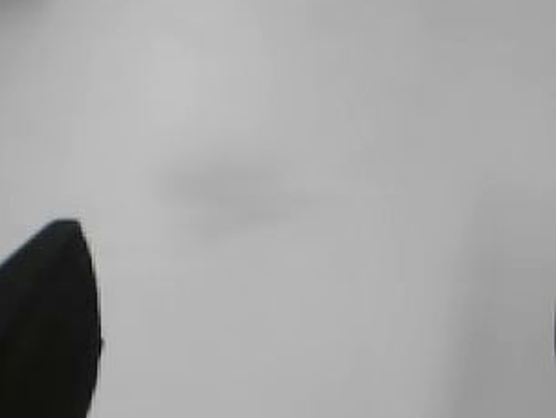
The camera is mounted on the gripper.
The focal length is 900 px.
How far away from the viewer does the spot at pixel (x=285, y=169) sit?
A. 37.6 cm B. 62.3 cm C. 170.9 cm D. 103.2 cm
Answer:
A.
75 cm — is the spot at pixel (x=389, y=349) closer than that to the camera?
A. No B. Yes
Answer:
B.
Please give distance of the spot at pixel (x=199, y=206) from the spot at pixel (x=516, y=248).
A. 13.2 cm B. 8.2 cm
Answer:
A.
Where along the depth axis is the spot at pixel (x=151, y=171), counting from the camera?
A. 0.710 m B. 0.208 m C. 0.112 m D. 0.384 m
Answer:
D.
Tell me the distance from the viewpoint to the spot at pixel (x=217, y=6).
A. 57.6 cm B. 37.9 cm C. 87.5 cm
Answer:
B.
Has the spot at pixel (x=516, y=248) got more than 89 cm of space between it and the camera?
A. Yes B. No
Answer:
B.
